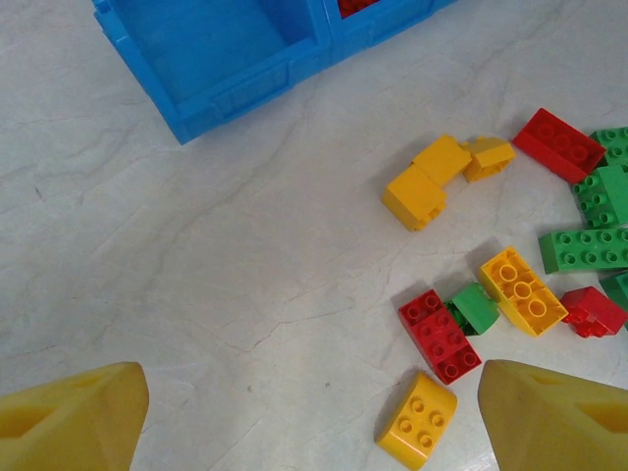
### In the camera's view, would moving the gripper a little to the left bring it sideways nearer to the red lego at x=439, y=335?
no

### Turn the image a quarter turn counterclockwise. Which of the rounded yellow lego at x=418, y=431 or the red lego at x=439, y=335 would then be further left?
the red lego

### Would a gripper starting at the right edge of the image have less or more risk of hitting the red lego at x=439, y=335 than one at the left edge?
more

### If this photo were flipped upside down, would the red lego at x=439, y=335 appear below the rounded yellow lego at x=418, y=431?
yes

